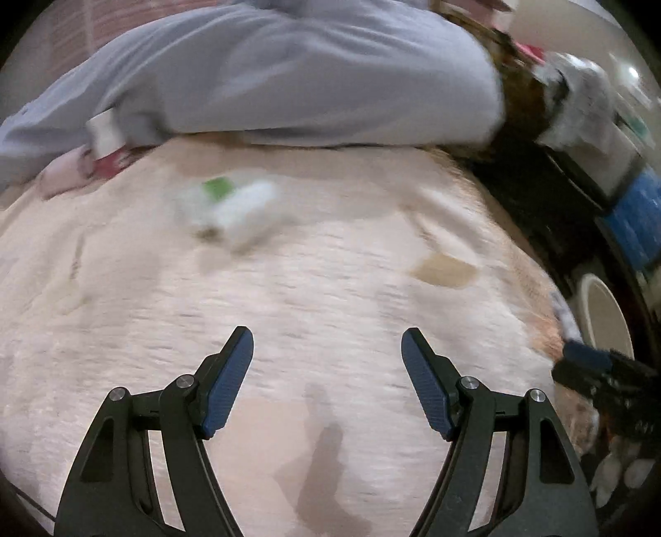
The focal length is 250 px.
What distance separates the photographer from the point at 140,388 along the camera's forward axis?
130mm

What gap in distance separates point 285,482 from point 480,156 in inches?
54.05

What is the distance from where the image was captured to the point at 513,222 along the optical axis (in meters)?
0.285

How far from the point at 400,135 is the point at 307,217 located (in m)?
0.157

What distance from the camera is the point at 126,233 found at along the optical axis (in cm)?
20.5

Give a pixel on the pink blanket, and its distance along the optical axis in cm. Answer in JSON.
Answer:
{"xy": [331, 289], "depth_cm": 19.3}

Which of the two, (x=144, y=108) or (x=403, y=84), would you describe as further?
(x=144, y=108)

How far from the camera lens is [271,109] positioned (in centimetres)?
23.1

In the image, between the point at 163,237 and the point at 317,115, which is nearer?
the point at 163,237

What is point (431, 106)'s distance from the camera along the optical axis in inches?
8.81

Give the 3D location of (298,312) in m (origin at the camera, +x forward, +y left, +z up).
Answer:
(0.181, 0.021, -0.031)

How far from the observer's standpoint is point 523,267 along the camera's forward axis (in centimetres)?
20.9

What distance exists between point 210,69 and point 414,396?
0.364 metres

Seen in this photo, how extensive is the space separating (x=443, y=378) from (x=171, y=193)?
11.71 inches

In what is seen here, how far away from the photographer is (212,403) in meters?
0.066

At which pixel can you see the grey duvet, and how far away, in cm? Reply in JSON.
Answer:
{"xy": [269, 74], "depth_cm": 19.3}

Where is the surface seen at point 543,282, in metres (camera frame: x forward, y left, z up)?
(0.192, -0.225, -0.013)

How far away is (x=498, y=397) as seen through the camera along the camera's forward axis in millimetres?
66

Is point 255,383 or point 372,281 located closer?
point 255,383
